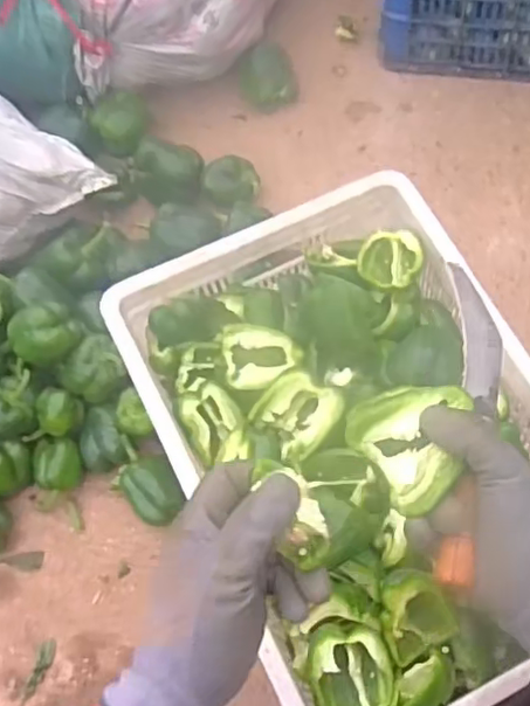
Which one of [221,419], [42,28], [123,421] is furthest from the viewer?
[42,28]

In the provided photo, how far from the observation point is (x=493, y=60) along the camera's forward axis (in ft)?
3.945

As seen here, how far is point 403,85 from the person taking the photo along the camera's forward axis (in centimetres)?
124.3

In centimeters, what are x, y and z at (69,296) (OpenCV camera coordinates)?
(-24.5, -6.5, 97.8)

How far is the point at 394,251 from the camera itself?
0.772 meters

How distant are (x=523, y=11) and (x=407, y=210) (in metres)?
0.561

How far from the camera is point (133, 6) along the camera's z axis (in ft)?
3.689

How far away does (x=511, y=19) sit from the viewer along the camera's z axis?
1.138 m

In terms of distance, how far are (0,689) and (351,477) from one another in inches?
19.46

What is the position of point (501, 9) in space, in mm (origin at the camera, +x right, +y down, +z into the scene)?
(375, -528, 1130)

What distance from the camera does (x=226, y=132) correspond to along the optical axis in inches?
48.74

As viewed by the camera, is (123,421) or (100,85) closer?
(123,421)

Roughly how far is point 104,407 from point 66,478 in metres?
0.101

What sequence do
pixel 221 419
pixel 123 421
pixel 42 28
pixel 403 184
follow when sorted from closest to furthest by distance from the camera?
pixel 221 419
pixel 403 184
pixel 123 421
pixel 42 28

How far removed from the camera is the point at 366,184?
0.799 m

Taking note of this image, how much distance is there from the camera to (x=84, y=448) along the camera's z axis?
93.1cm

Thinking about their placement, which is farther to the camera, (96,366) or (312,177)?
(312,177)

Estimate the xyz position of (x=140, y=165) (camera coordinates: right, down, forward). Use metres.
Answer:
(-0.172, -0.266, 1.120)

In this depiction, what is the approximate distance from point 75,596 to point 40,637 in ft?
0.199

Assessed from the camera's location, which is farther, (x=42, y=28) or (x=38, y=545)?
(x=42, y=28)

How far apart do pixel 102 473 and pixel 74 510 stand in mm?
58

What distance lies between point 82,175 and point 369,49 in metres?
0.585

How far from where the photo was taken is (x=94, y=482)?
0.932 m
